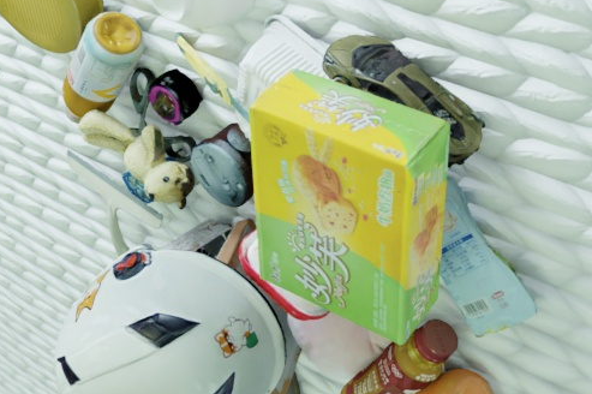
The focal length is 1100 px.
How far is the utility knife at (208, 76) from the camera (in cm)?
110.3
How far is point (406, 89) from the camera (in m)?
0.927
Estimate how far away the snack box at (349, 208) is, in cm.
95.5
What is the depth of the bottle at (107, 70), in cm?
127.7
